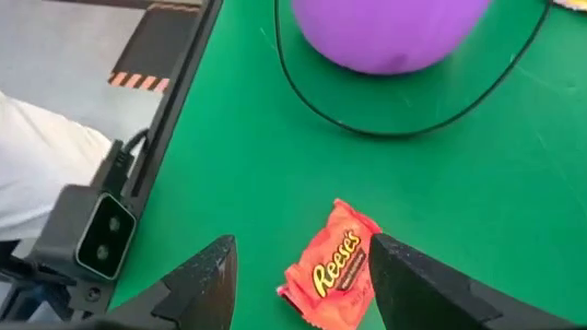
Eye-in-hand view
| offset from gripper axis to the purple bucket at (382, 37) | 6.9cm right, 7.1cm up |
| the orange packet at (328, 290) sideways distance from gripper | 2.4cm right |
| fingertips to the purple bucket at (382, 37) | 19.8cm |
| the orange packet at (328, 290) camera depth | 20.0cm |
